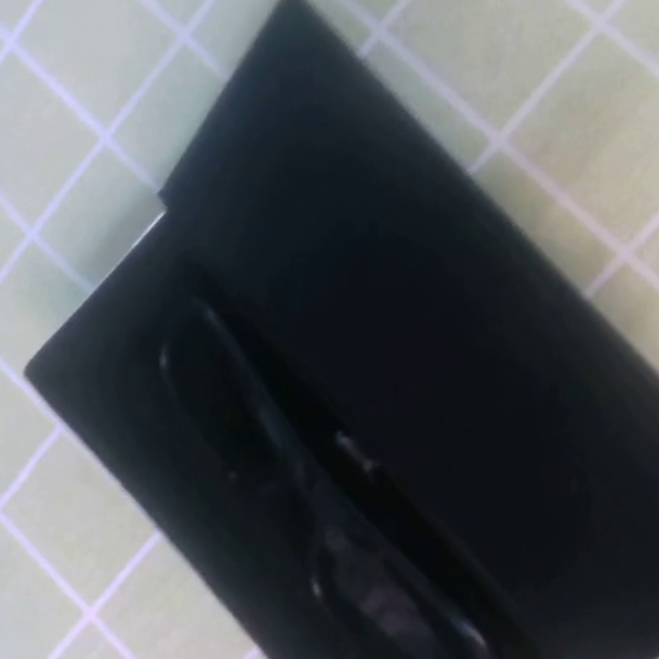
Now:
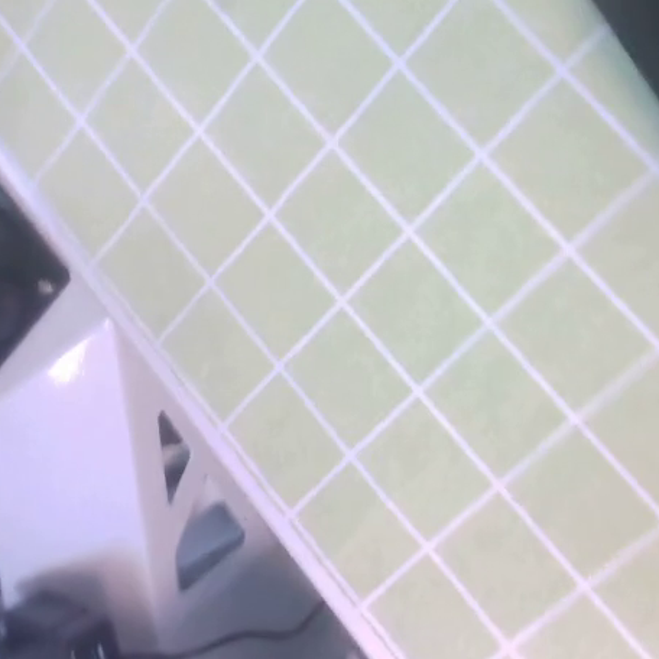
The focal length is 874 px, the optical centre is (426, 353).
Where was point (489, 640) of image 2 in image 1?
out of view
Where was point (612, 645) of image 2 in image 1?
out of view
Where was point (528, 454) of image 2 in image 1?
out of view
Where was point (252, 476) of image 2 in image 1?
out of view
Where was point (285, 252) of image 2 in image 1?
out of view
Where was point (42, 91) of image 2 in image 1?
out of view
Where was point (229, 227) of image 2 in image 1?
out of view
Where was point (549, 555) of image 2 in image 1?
out of view
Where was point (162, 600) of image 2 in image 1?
out of view
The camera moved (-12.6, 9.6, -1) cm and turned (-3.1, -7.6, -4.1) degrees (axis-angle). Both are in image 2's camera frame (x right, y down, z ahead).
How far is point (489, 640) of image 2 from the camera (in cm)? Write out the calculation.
Same point in image 1: out of view, so can't triangulate
Estimated depth ≈ 34.4 cm
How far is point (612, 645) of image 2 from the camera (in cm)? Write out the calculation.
Same point in image 1: out of view, so can't triangulate
Estimated depth ≈ 32.6 cm
